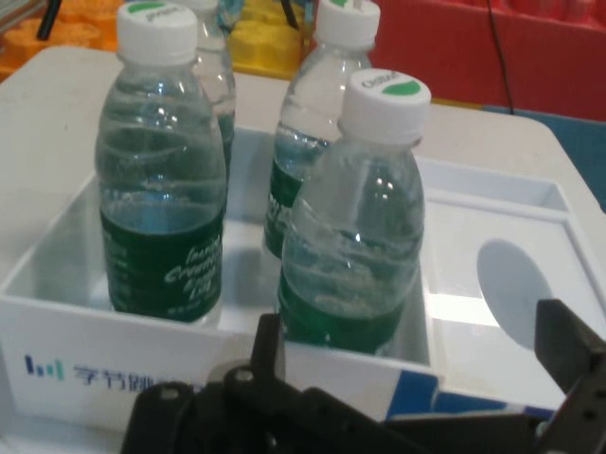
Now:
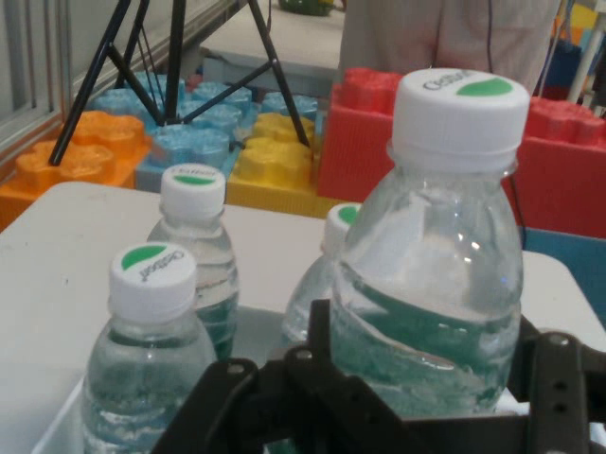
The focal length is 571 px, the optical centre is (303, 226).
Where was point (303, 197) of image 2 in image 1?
hidden
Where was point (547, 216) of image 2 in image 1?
[535, 96]
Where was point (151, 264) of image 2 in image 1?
[156, 10]
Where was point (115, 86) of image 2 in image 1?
out of view
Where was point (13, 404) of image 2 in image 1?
[25, 221]
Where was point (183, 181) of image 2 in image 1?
out of view
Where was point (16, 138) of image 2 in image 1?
[2, 15]
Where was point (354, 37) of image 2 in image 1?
out of view
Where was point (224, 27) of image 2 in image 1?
out of view
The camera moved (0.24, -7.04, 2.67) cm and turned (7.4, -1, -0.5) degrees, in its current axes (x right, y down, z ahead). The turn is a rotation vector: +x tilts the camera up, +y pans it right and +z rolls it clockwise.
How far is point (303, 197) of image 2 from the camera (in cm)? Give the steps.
Match in image 1: hidden, so can't triangulate
Depth ~ 93.5 cm
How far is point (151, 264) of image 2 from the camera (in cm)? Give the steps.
Match in image 1: (156, 10)
Lens distortion: small
With the camera's turn undone = (156, 10) rotated by (-7.4, 1, 0.5) degrees = (174, 90)
Shift in y = 90 - 264 = -174 px
Pixels from centre = 90 - 226 = -136 px
Depth = (focal length * move down - pixels from centre * move ahead) / shift = (571 * (-7.04) - (-136) * 2.67) / (-174) = (-4019.84 - (-363.12)) / (-174) = -3656.72 / (-174) = 21.0 cm
